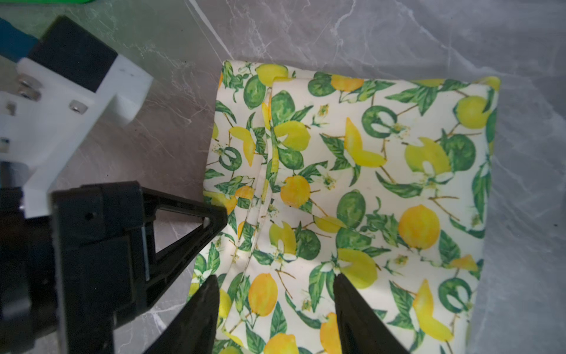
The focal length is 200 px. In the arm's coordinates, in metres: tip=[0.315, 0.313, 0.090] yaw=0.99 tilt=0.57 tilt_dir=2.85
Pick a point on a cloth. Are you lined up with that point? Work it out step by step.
Cloth: at (348, 176)
Spot straight below the gripper: (291, 252)
Error right in the image ≈ 0.041 m
Error up in the image ≈ 0.053 m
Image right, in the arm's axes = (cos(yaw), sin(yaw)) = (cos(0.99), sin(0.99)) = (0.549, 0.836)
Image up, in the arm's axes = (-sin(yaw), cos(yaw)) = (-0.836, 0.549)
Move = error right × image right + error up × image up = 0.041 × (0.549, 0.836) + 0.053 × (-0.836, 0.549) = (-0.022, 0.063) m
Target = tip + move = (0.315, 0.313) + (-0.022, 0.063) = (0.293, 0.376) m
Distance to move = √((-0.022)² + 0.063²) = 0.067 m
Lined up (within 0.02 m)? 0.067 ≥ 0.02, so no
